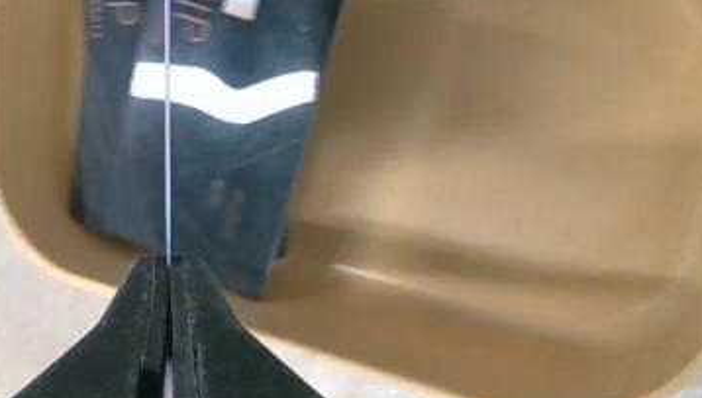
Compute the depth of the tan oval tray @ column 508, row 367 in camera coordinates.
Around 8.0 inches.
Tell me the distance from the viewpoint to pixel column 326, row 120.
Around 9.1 inches.
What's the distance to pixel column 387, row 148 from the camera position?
Around 8.9 inches.
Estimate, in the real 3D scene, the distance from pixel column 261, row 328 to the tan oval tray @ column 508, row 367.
Around 2.2 inches.
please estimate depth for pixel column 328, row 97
Around 9.1 inches.
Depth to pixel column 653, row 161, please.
Around 8.0 inches.
